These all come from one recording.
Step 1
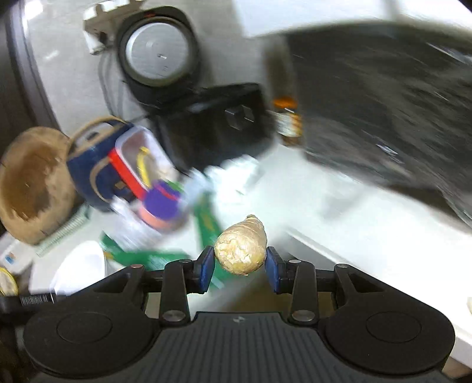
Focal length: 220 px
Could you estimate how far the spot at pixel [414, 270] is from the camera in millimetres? Maybe 206 millimetres.
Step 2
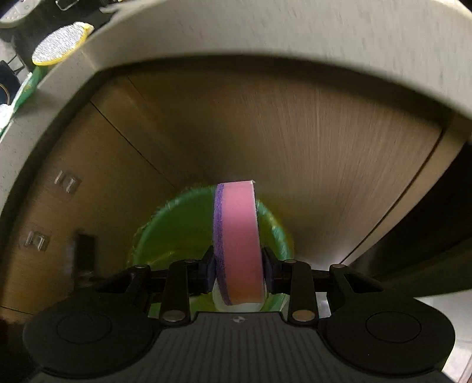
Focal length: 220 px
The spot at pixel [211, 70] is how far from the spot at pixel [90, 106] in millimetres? My estimate is 231 millimetres.
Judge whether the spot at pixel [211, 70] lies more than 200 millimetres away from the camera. No.
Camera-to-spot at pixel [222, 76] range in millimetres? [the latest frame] Depth: 164 millimetres.
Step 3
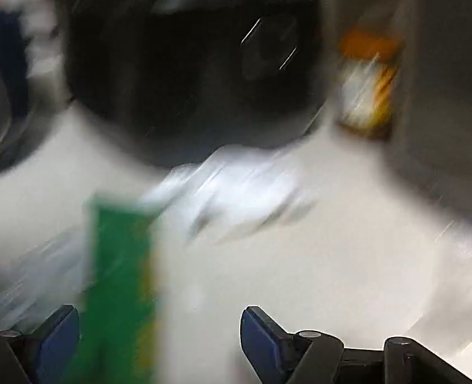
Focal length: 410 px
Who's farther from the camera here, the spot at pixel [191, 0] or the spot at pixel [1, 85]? The spot at pixel [1, 85] sits farther back.
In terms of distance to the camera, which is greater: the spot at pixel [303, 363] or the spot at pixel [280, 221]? The spot at pixel [280, 221].
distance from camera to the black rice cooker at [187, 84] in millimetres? 346 millimetres or so.
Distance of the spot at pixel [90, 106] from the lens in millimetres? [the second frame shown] Somewhere near 259 millimetres.
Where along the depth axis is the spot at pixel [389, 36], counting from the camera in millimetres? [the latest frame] I'd say 435 millimetres.
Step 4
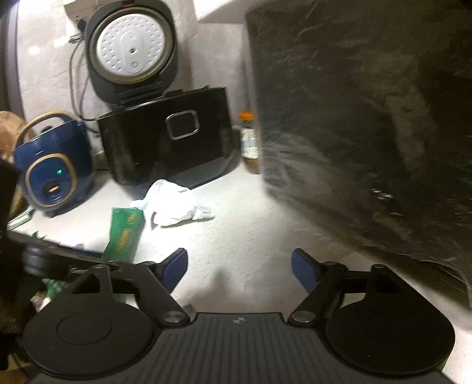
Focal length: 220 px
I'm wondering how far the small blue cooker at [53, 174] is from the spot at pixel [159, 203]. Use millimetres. My estimate is 282 millimetres.
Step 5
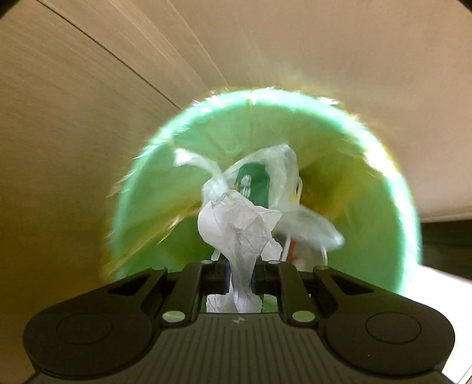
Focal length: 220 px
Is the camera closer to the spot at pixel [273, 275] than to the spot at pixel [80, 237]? Yes.
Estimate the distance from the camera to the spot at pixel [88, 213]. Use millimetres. The spot at pixel [88, 213] sits about 198 millimetres away.
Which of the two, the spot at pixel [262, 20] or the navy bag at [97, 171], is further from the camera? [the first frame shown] Probably the navy bag at [97, 171].
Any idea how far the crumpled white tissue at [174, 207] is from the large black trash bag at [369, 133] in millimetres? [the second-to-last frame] About 244 millimetres.
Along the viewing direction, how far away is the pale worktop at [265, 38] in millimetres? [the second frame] It's 101 millimetres away.
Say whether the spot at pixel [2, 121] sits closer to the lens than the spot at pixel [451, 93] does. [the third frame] No.
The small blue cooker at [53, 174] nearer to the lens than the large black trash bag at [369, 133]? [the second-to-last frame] No.
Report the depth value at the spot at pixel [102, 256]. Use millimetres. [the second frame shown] The depth is 371 millimetres.
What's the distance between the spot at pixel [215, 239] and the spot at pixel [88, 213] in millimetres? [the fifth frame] 179 millimetres or so.
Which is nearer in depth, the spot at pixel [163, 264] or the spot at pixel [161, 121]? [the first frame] The spot at pixel [163, 264] is closer to the camera.
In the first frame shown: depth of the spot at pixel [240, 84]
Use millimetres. Close to 526 millimetres.
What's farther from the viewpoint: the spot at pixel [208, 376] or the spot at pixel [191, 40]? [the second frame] The spot at pixel [191, 40] lies farther out.
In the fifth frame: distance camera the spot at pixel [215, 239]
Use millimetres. Around 107 millimetres.
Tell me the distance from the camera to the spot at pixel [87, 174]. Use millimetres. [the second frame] 305 millimetres, roughly.
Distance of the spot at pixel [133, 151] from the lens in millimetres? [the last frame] 224 millimetres from the camera.
